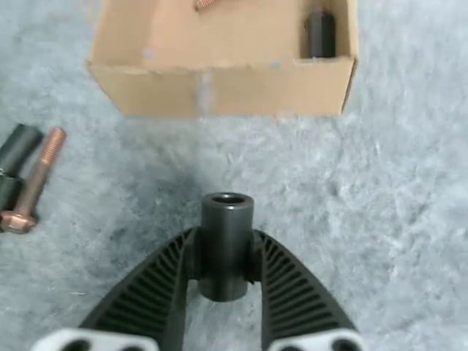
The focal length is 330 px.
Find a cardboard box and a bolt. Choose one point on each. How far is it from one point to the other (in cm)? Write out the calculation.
Cardboard box: pixel (219, 88), depth ≈ 19.3 cm
Bolt: pixel (33, 183), depth ≈ 21.2 cm
Gap across the image ≈ 13.3 cm
Depth gap = 21.2 - 19.3 = 1.9 cm
Straight-line distance = √(gap across the image² + depth gap²) = √(13.3² + 1.9²) = 13.4 cm
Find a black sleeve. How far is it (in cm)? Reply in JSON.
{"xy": [227, 219], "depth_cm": 11.5}
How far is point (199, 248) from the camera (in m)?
0.122
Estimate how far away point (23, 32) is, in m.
0.282
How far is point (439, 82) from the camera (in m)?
0.211
